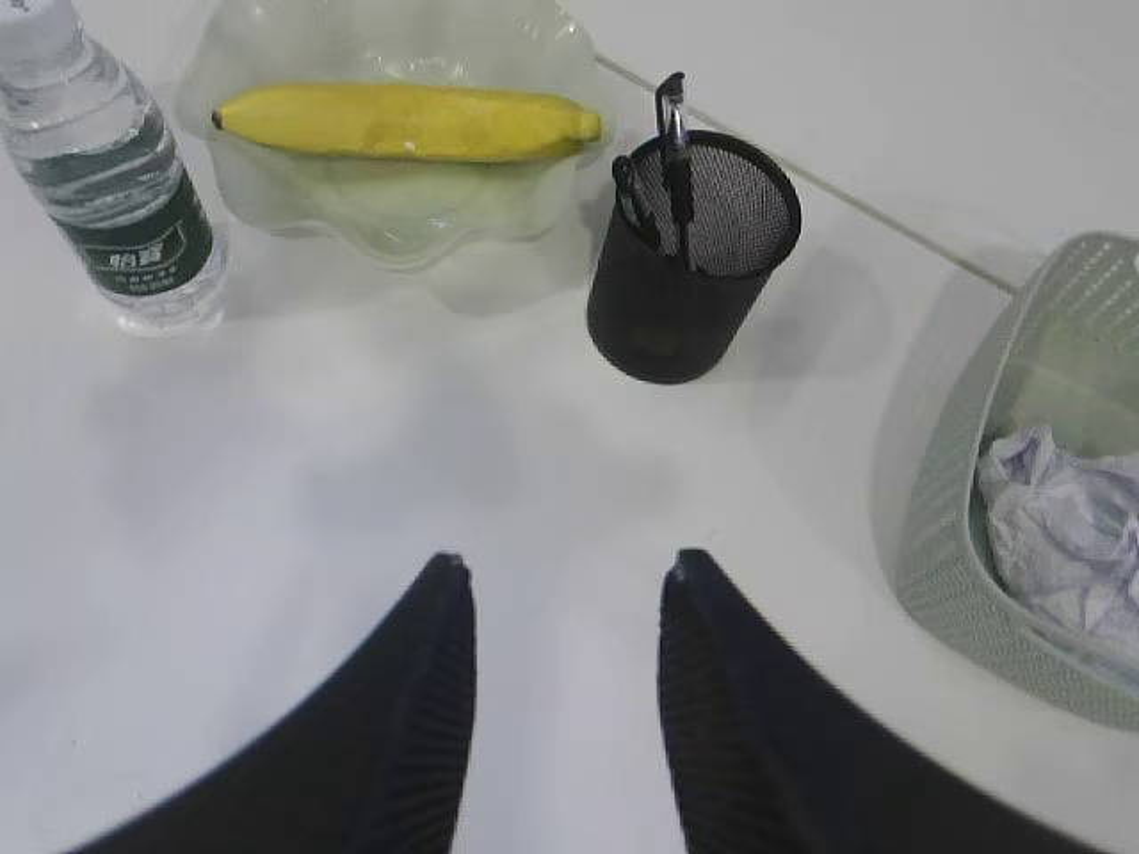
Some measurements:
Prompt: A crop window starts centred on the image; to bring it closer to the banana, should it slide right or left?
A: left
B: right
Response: A

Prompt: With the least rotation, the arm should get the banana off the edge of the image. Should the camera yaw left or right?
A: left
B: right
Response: B

